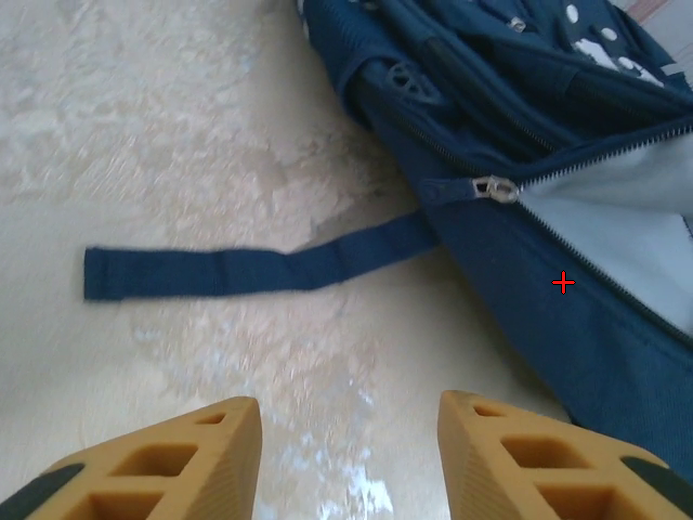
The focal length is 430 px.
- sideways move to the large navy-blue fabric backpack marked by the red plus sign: right by 8.6 cm
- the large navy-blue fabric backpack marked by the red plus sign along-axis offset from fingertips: 8.2 cm
